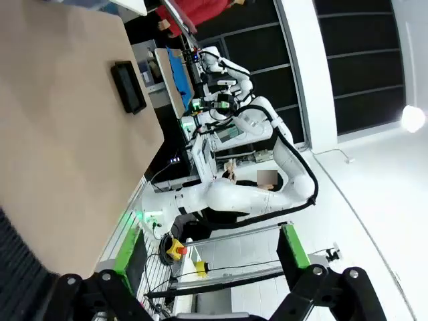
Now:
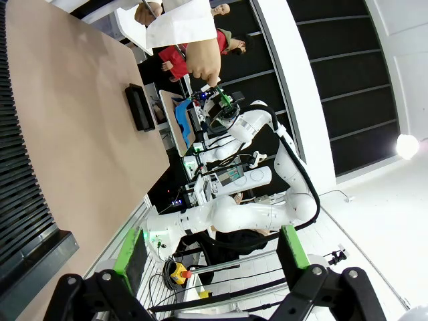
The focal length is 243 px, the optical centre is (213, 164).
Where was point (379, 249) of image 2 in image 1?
[375, 217]
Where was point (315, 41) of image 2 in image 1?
out of view
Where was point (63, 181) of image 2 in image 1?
[44, 211]
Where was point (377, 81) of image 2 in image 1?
[386, 43]
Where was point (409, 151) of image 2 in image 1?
[414, 124]
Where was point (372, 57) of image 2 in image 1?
[383, 20]
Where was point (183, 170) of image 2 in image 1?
[180, 131]
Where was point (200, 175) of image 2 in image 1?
[198, 134]
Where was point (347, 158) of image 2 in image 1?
[350, 117]
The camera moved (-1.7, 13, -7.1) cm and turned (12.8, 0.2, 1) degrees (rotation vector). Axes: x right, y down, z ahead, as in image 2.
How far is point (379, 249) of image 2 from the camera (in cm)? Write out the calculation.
Same point in image 1: (375, 217)
Lens distortion: too large to triangulate
Depth ≈ 267.3 cm
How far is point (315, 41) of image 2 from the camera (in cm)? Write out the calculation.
Same point in image 1: out of view, so can't triangulate
Depth ≈ 425.7 cm
